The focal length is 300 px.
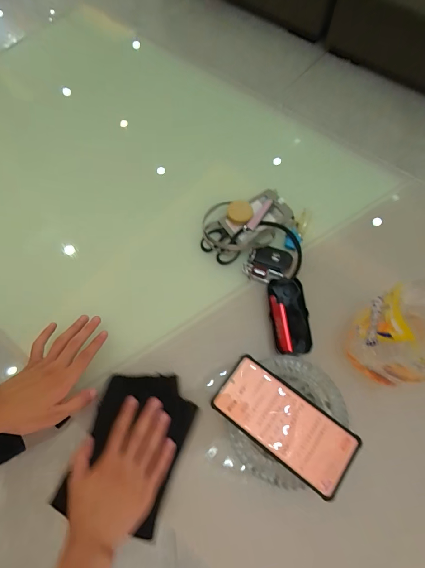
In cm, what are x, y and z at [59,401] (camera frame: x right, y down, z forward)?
(-18.4, 14.2, 36.8)

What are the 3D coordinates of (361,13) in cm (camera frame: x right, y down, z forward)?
(55.0, -99.2, 111.9)

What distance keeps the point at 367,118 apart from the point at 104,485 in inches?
56.14

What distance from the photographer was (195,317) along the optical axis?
0.461m

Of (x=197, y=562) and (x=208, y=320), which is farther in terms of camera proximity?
(x=197, y=562)

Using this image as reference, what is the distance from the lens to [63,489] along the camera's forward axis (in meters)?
0.374

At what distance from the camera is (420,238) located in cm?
56.9

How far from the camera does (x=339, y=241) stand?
52.9cm

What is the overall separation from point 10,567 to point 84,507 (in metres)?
0.679

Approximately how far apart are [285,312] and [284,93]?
1.143 m

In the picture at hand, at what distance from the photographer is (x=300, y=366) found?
39.7 centimetres

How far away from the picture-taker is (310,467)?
34.3cm

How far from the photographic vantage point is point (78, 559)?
11.65 inches

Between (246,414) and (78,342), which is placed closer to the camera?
(246,414)

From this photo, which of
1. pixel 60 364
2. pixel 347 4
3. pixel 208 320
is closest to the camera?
pixel 60 364

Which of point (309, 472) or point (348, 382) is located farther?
point (348, 382)

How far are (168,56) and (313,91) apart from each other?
757mm

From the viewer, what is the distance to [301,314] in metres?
0.427

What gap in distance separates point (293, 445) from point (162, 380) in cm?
18.0

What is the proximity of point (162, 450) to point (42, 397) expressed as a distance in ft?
0.521

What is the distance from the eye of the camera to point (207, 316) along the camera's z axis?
0.462m

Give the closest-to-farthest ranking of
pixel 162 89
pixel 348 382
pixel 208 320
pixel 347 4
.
pixel 208 320, pixel 348 382, pixel 162 89, pixel 347 4

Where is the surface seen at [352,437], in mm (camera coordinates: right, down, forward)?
(162, 178, 353)
